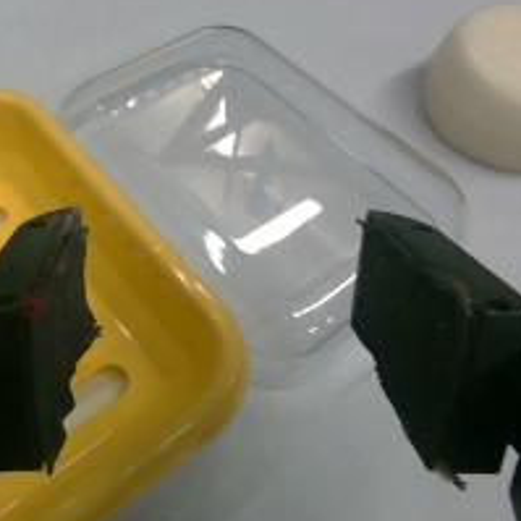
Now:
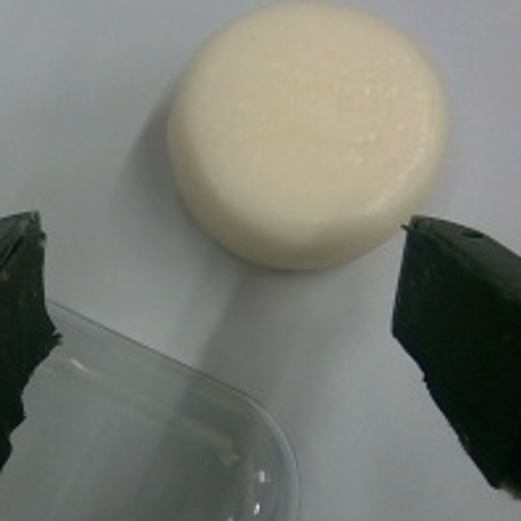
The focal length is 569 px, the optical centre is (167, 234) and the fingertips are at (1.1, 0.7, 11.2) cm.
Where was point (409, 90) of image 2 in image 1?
out of view
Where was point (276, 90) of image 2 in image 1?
[519, 33]
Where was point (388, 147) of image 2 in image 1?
out of view
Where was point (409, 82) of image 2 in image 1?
out of view
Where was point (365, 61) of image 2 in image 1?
out of view
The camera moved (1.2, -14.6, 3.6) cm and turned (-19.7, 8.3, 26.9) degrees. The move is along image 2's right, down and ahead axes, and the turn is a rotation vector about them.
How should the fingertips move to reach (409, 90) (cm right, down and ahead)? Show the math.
In image 1: out of view, so can't triangulate
Estimated depth ≈ 13.5 cm
Right of the camera = (x − centre x) × depth / focal length = (409 − 167) × 13.5 / 569 = 5.7 cm
Down from the camera = (y − centre y) × depth / focal length = (90 − 234) × 13.5 / 569 = -3.4 cm
Offset = (right, down, depth) − fingertips = (5.7, -3.4, 13.5) − (1.1, 0.7, 11.2) = (4.6, -4.1, 2.3) cm
Between the fingers? no
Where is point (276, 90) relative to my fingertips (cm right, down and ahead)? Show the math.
In image 1: (519, 33)
Lens distortion: small
Without the rotation = (519, 33) rotated by (19.7, -8.3, -26.9) degrees = (291, -356)
Shift in y = -356 − 90 = -446 px
Pixels from centre = -356 − 234 = -590 px
Depth = (focal length × move down − pixels from centre × move ahead) / shift = (569 × (-14.6) − (-590) × 3.6) / (-446) = (-8307.4 − (-2124)) / (-446) = -6183.4 / (-446) = 13.9 cm
Right of the camera = (x − centre x) × depth / focal length = (276 − 167) × 13.9 / 569 = 2.7 cm
Down from the camera = (y − centre y) × depth / focal length = (90 − 234) × 13.9 / 569 = -3.5 cm
Offset = (right, down, depth) − fingertips = (2.7, -3.5, 13.9) − (1.1, 0.7, 11.2) = (1.6, -4.2, 2.7) cm
Between the fingers? no
